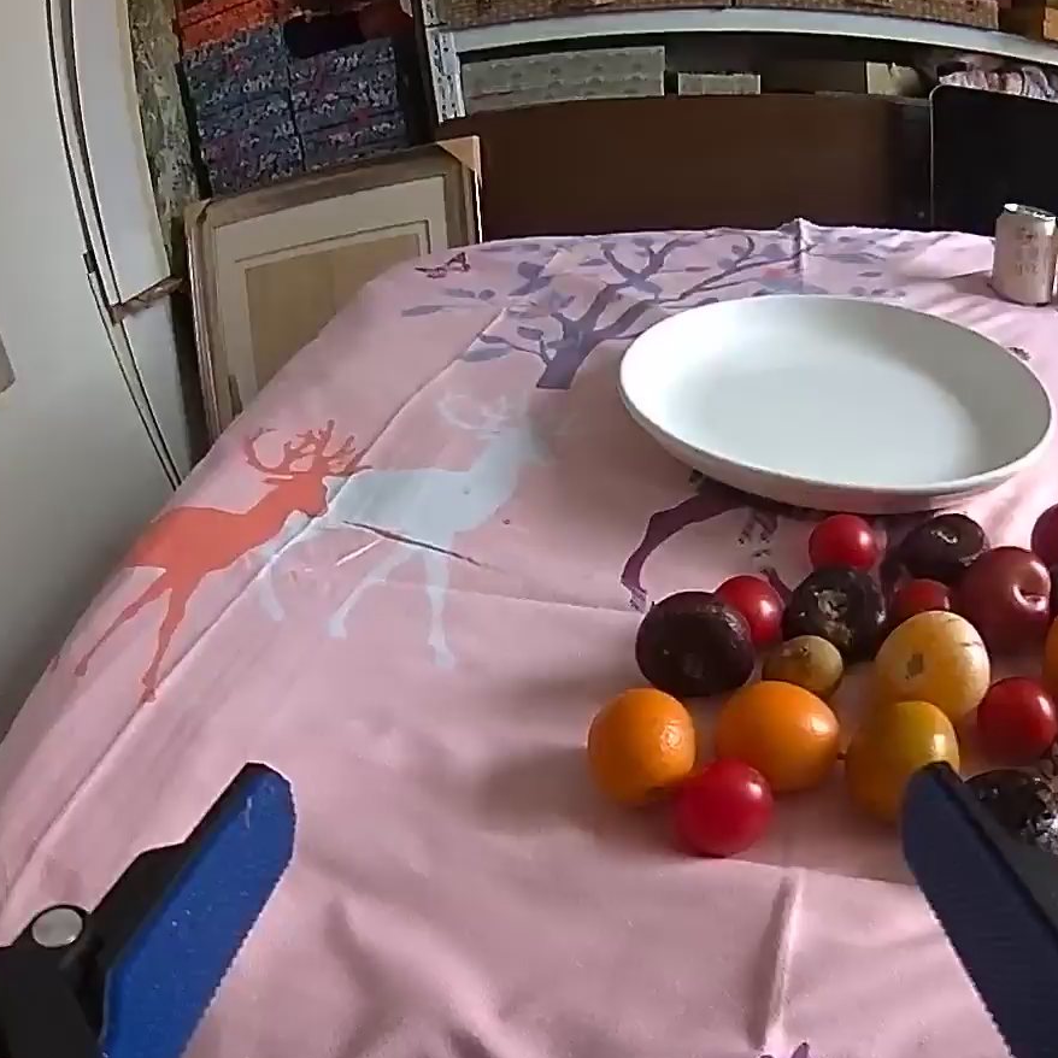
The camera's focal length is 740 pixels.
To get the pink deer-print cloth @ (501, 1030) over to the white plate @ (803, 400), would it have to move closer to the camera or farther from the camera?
Farther.
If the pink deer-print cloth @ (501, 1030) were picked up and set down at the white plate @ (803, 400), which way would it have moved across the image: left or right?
Right.
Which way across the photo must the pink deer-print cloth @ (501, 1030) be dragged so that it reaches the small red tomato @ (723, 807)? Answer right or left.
Right.
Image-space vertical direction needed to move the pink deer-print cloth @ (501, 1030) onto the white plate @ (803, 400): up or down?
Up.
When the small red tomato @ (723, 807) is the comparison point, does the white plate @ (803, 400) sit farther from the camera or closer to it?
Farther.
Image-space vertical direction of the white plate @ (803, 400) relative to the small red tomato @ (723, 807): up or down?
Up.
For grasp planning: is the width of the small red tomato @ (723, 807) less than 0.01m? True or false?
False.
